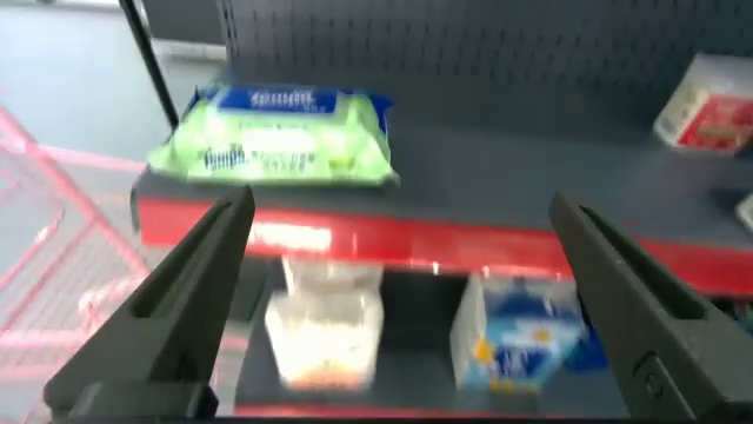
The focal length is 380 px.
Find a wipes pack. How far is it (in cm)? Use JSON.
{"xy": [277, 136], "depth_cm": 31.4}
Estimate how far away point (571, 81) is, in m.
0.540
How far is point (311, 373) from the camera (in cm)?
63.1
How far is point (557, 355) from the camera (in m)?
0.569
